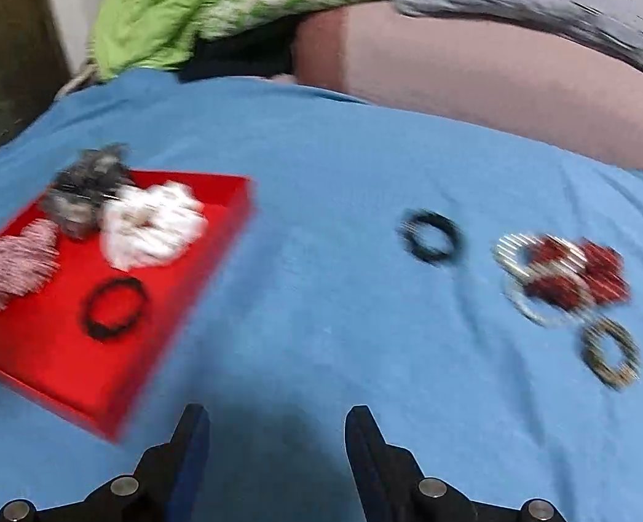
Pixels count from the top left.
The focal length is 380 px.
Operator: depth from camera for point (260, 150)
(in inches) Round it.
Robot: 17 inches
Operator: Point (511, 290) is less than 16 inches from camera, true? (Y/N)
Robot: Y
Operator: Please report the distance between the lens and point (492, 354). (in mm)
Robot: 223 millimeters
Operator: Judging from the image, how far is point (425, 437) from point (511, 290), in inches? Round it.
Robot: 6 inches
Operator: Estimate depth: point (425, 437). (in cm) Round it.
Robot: 18 centimeters
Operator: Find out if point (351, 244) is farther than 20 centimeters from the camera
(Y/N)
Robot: Y
